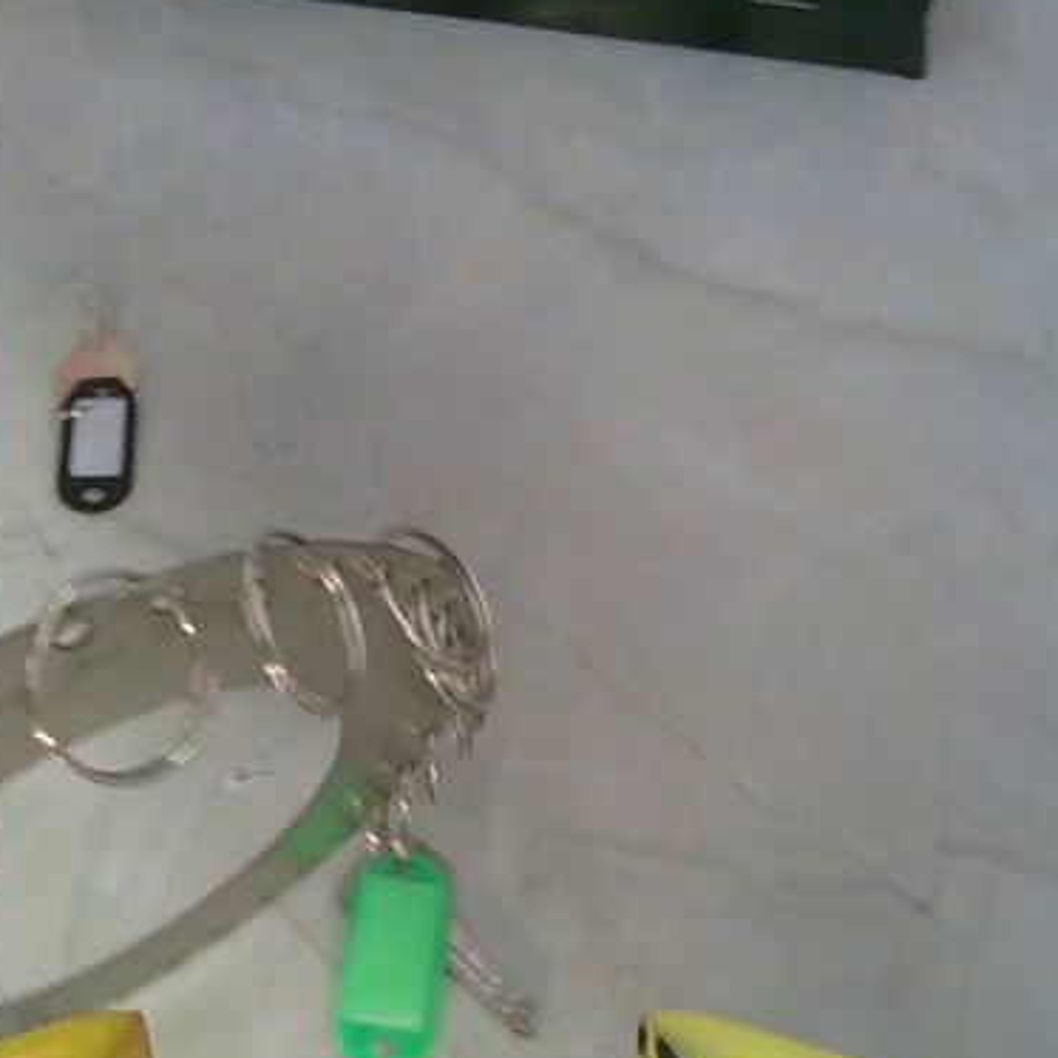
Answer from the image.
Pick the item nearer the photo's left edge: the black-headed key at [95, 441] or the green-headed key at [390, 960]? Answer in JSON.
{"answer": "the black-headed key"}
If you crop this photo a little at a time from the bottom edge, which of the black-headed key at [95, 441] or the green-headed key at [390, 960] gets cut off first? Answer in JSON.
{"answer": "the green-headed key"}
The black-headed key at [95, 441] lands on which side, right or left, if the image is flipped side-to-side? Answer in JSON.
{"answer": "right"}
